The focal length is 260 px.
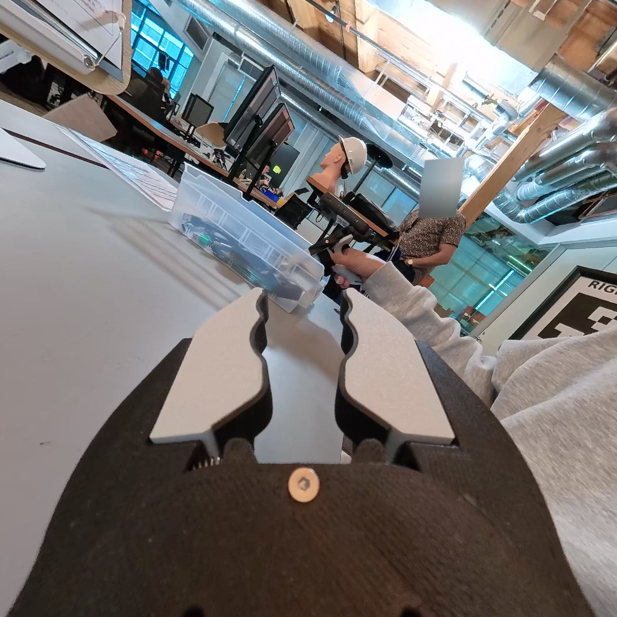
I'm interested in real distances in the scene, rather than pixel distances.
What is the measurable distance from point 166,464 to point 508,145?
468.3 cm

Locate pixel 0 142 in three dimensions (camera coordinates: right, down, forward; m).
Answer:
(-0.372, -0.201, 0.313)

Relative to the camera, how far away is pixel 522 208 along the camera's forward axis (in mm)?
3427

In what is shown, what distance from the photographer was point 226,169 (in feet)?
9.489

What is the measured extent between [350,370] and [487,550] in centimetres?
4.6

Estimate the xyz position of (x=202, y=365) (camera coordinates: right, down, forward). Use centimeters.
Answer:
(-3.3, 1.8, 8.2)

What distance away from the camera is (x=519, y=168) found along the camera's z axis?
2.589m

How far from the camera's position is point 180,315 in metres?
0.255

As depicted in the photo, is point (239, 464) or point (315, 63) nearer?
point (239, 464)

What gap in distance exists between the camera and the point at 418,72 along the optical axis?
10.785 ft

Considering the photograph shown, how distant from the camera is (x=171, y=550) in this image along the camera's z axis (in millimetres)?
42

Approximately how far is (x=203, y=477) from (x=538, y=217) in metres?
4.463

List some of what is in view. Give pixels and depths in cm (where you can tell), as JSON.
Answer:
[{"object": "bin", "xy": [240, 233], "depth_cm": 42.5}, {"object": "grey table", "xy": [83, 267], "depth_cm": 22.8}, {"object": "hard hat", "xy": [350, 155], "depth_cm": 168.9}, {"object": "person", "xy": [430, 233], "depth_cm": 211.7}, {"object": "flat paper sheet", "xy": [133, 177]}, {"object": "grey sleeve", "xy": [467, 367], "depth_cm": 42.5}]

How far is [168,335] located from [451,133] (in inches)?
198.76

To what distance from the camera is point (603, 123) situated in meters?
1.748

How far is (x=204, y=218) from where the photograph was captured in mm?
432

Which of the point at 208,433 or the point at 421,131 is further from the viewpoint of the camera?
the point at 421,131

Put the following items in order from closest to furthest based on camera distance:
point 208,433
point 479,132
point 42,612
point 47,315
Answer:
point 42,612 → point 208,433 → point 47,315 → point 479,132
